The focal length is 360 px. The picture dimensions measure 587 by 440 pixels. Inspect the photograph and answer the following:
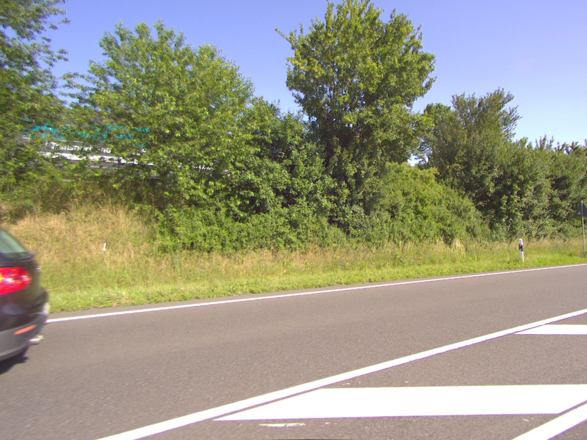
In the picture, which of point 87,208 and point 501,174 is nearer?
point 87,208

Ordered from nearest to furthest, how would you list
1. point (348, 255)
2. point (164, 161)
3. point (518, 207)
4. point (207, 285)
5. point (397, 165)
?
point (207, 285) < point (164, 161) < point (348, 255) < point (397, 165) < point (518, 207)

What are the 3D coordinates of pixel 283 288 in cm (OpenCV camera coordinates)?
(-22, 145, 798)

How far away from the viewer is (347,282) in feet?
28.6

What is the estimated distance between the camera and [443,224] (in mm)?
16883

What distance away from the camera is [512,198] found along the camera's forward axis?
61.6ft

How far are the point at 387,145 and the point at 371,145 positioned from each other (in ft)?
3.26

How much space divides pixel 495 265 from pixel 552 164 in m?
15.2

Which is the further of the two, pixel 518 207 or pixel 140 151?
pixel 518 207

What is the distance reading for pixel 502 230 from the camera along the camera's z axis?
19.9m

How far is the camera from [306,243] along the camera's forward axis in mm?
13106

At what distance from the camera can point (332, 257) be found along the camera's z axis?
11.7 metres

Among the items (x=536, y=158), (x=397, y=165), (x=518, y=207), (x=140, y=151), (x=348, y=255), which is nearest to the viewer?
(x=140, y=151)

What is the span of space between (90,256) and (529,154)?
23171 mm

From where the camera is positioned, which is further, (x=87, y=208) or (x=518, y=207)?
(x=518, y=207)

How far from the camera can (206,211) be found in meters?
11.3

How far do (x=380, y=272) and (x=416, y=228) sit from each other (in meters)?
6.69

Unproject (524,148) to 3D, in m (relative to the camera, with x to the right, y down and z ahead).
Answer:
(13.98, -4.15, 21.22)

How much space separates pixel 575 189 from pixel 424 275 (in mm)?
20103

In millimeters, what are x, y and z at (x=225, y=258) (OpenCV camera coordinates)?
(-2079, 1129, 11132)

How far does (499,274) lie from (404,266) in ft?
9.34

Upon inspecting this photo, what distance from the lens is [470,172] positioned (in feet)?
69.6

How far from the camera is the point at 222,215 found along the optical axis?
11.8 meters
